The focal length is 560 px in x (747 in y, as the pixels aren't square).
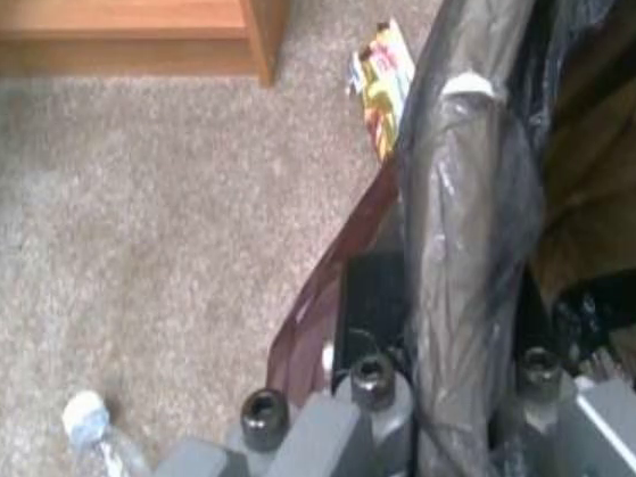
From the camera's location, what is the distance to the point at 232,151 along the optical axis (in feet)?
2.110

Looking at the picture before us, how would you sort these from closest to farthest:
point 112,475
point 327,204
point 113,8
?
point 112,475, point 327,204, point 113,8

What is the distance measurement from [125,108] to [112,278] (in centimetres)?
17.2

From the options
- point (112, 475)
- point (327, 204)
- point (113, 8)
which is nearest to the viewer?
point (112, 475)

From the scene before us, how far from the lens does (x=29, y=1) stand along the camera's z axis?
2.276 ft

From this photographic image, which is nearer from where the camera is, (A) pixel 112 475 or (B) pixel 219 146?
(A) pixel 112 475

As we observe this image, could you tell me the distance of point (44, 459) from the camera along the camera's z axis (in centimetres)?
55.2

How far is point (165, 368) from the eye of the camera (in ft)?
1.836

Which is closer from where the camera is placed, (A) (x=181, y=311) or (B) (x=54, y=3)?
(A) (x=181, y=311)

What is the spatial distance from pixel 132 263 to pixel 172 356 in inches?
3.82

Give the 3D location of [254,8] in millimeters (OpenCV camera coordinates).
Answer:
(-66, -181, 597)

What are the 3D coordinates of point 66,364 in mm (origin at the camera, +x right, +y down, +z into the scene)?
(-246, 94, 582)

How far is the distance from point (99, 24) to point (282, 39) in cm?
20.8

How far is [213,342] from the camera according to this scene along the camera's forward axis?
0.560 meters

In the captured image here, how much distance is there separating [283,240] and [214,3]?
225 mm

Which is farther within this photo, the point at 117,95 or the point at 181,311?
the point at 117,95

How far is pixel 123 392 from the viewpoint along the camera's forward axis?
560 millimetres

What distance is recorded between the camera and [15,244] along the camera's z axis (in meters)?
0.642

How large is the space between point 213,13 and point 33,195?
25.5cm

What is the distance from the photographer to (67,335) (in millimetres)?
593

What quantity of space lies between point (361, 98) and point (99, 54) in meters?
0.326

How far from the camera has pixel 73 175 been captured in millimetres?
667

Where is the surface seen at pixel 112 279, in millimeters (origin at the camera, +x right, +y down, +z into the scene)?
(-212, 32, 607)
